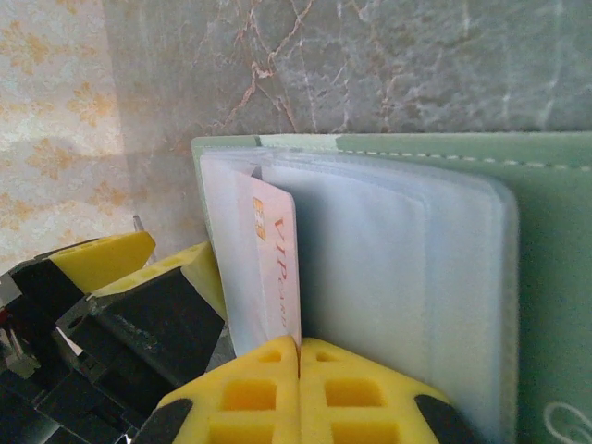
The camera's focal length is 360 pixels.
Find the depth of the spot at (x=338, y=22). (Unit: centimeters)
7.7
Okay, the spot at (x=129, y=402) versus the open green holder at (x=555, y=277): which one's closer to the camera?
open green holder at (x=555, y=277)
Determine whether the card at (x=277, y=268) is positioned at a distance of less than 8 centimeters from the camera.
nope
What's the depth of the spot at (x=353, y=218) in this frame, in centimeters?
8.2
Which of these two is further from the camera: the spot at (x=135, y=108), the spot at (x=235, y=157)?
spot at (x=135, y=108)
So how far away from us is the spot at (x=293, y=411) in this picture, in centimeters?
6.0
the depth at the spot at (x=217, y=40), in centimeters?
13.7
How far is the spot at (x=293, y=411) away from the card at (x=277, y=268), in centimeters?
5.1
